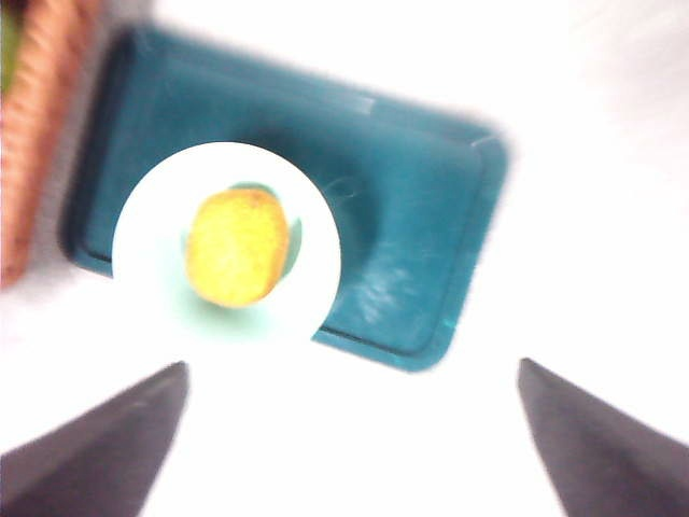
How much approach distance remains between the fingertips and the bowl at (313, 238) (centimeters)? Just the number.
15.9
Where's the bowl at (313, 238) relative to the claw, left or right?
left
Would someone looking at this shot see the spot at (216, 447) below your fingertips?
yes
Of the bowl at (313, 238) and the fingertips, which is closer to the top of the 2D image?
the bowl at (313, 238)
